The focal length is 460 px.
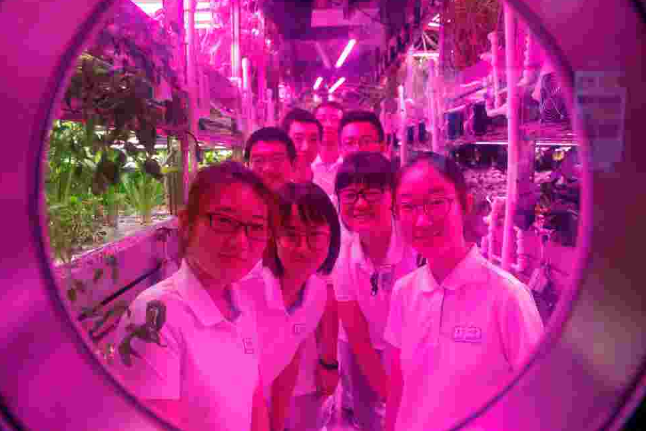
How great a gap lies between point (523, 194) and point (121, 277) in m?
1.16

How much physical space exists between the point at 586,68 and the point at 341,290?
2.38 ft

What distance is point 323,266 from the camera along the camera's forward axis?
1.03m

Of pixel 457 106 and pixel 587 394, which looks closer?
pixel 587 394

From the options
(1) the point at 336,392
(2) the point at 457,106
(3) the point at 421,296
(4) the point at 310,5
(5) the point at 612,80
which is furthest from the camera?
(2) the point at 457,106

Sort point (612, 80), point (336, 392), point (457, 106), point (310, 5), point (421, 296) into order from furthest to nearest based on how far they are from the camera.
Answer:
point (457, 106) > point (310, 5) > point (336, 392) > point (421, 296) > point (612, 80)

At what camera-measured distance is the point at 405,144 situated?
1677mm

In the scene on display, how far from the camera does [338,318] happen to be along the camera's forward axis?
1095 mm

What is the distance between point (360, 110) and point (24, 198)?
3.04ft

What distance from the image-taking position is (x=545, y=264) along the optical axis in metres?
1.11

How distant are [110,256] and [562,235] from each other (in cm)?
122

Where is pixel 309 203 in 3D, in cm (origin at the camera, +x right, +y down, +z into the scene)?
(-3, -3, 95)

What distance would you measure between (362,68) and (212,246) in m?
0.85

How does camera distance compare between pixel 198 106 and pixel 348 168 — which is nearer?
pixel 348 168

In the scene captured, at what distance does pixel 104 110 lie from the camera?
3.25 ft

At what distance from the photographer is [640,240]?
1.62ft

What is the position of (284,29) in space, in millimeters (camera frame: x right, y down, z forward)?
(-130, -617, 1515)

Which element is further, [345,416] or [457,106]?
[457,106]

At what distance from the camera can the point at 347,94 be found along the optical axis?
1.30 metres

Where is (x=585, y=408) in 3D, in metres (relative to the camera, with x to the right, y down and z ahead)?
(0.31, 0.23, 0.54)

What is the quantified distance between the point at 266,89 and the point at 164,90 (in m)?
0.42

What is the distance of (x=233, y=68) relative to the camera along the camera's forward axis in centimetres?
167

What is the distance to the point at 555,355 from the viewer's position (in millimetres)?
566
